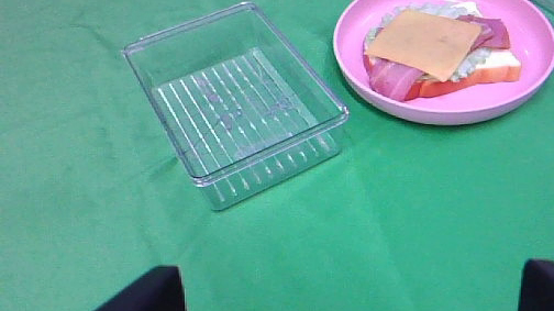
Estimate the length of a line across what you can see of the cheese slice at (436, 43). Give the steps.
True size ~ 8.3 cm
Opposite edges: (386, 26), (465, 54)
Size in the image = sqrt((465 - 386)**2 + (54 - 26)**2) = 84 px
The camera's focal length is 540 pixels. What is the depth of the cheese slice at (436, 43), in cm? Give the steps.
Depth = focal length * true size / size in the image = 540 * 8.3 / 84 = 53.4 cm
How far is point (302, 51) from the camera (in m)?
0.563
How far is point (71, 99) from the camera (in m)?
0.527
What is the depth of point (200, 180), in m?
0.395
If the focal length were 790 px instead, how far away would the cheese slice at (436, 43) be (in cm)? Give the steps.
Depth = focal length * true size / size in the image = 790 * 8.3 / 84 = 78.1 cm
